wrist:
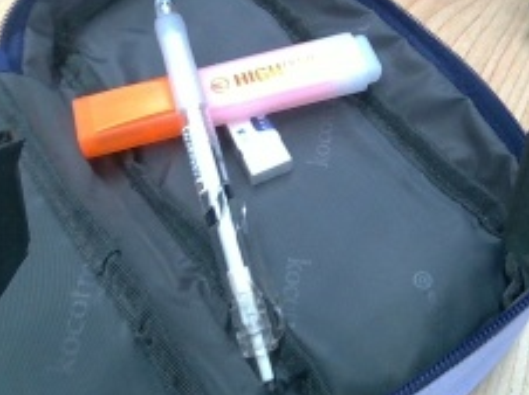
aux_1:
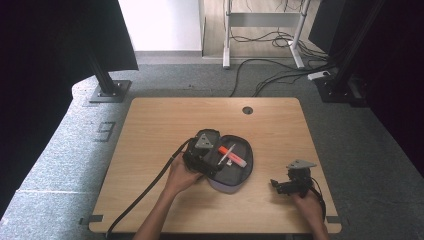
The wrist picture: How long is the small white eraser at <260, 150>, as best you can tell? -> 0.024 m.
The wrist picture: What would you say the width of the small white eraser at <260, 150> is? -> 0.017 m.
